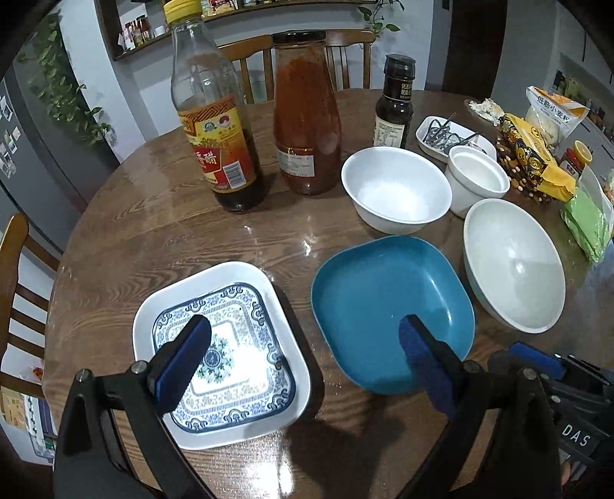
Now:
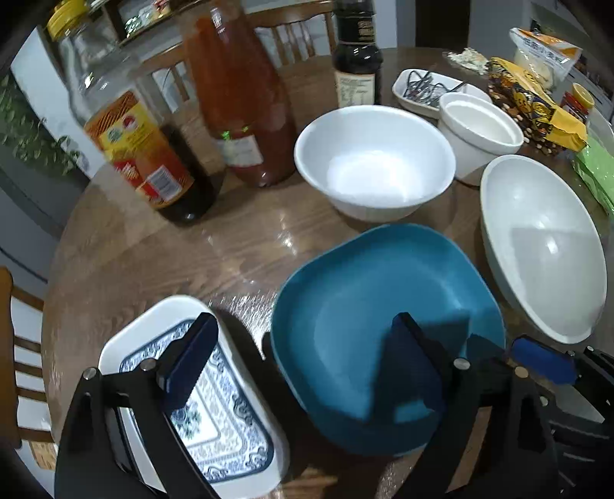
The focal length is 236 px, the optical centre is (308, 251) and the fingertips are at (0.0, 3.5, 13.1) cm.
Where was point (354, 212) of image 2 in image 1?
[375, 223]
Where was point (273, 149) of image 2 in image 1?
[321, 167]
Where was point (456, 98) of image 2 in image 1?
[463, 150]
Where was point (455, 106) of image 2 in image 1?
[461, 156]
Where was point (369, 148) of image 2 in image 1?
[391, 180]
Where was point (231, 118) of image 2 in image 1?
[299, 138]
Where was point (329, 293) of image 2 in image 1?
[351, 277]
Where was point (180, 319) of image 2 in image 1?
[231, 283]
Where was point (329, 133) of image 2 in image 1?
[365, 164]
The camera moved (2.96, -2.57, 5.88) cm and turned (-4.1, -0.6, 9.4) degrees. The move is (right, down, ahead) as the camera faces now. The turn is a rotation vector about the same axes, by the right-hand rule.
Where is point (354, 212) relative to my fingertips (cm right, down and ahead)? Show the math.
Same point in image 1: (375, 223)
Lens distortion: too large to triangulate
Depth by eye ≈ 15.1 cm
Right of the camera = (x - centre x) * depth / focal length = (354 - 308) * 15.1 / 236 = 2.9 cm
Down from the camera = (y - centre y) * depth / focal length = (212 - 251) * 15.1 / 236 = -2.5 cm
From the fingertips = (right, down, depth) - fingertips = (2.9, -2.5, 15.1) - (0.0, 3.5, 13.1) = (2.9, -6.0, 2.0) cm
Would the fingertips close on that exact spot? no
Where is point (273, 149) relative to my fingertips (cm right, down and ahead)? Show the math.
Same point in image 1: (321, 167)
Lens distortion: too large to triangulate
Depth by eye ≈ 17.2 cm
Right of the camera ≈ -2.7 cm
Down from the camera ≈ -8.0 cm
From the fingertips = (right, down, depth) - fingertips = (-2.7, -8.0, 17.2) - (0.0, 3.5, 13.1) = (-2.7, -11.5, 4.1) cm
Would the fingertips close on that exact spot? no
